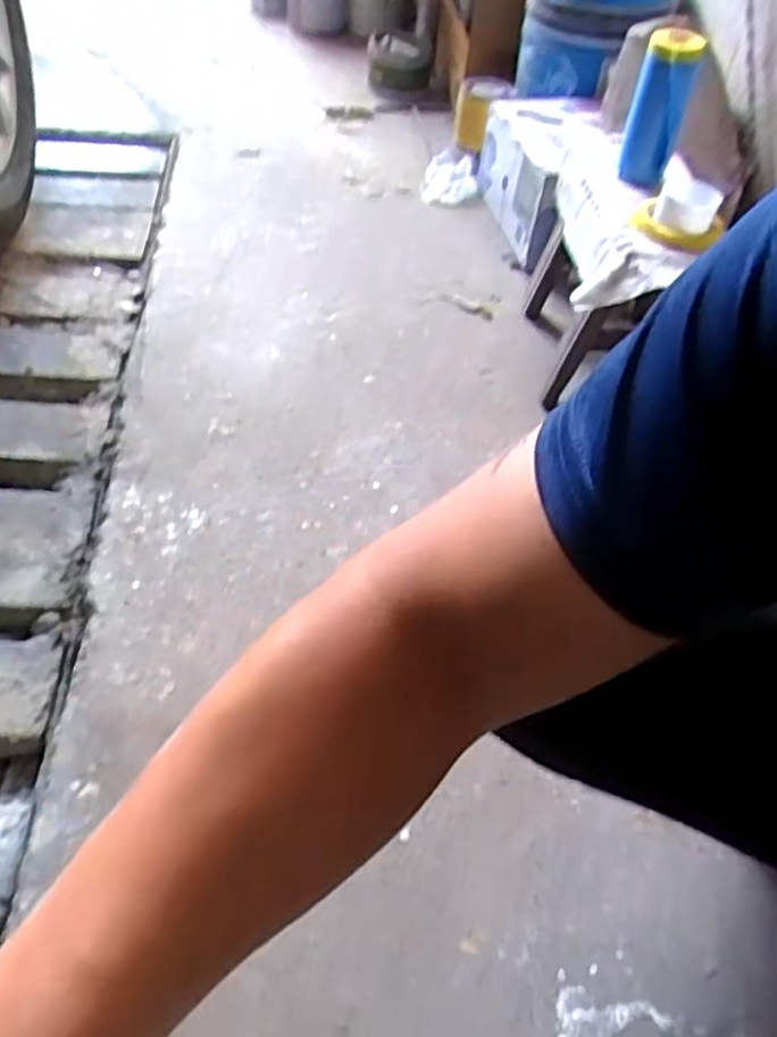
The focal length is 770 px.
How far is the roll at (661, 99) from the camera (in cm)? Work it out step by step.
Edge pixels: (683, 28), (632, 186)
Actual span ~ 19.7 cm
Apparent span = sqrt((683 - 632)**2 + (186 - 28)**2) = 166 px
Distance = focal length * actual span / apparent span = 770 * 19.7 / 166 = 91.4 cm
